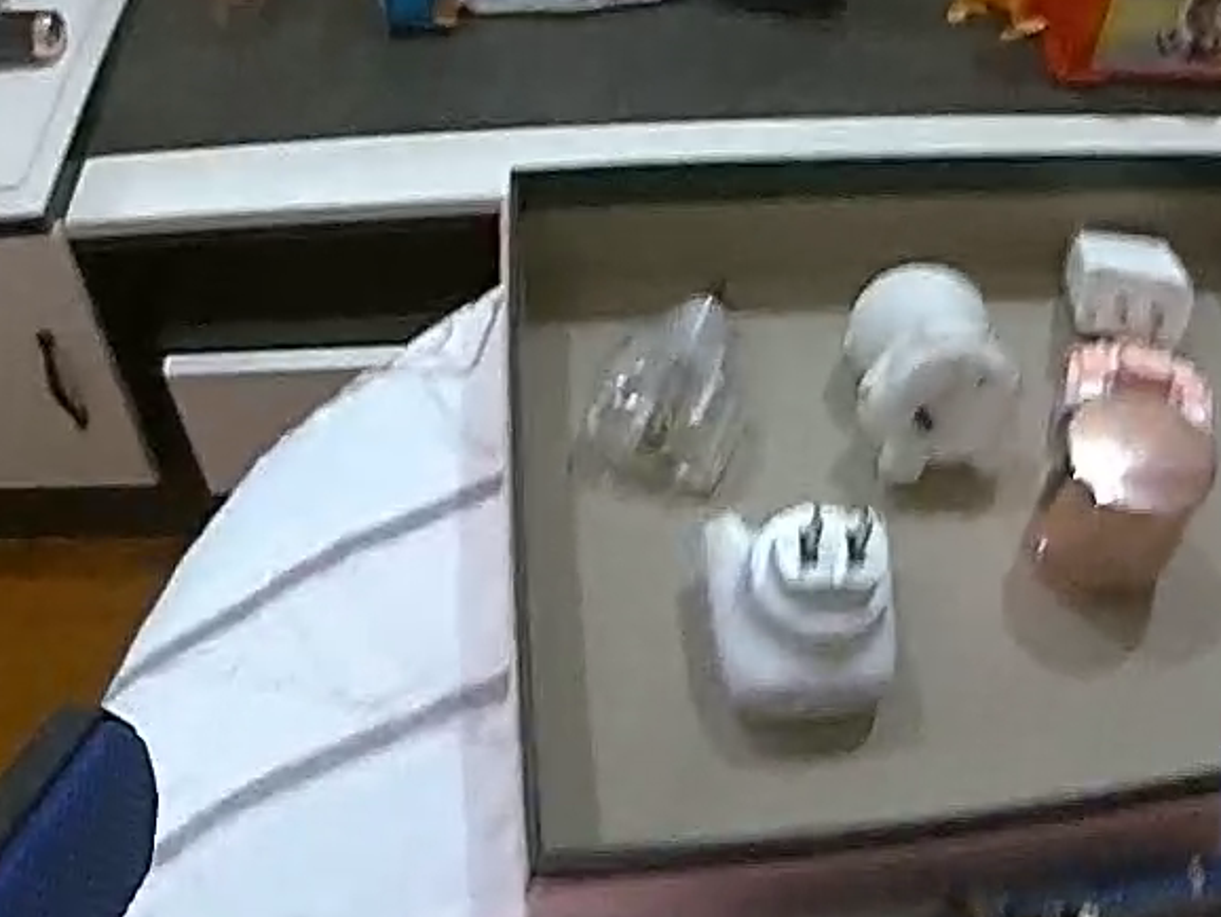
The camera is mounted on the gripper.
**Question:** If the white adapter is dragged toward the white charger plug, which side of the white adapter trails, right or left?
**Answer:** Right.

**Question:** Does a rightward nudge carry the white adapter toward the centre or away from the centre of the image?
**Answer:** Away from the centre.

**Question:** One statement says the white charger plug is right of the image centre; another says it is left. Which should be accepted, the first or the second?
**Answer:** The first.

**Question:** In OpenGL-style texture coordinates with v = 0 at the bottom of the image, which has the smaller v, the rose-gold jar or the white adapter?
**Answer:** The rose-gold jar.

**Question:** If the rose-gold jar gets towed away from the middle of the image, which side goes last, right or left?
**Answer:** Left.

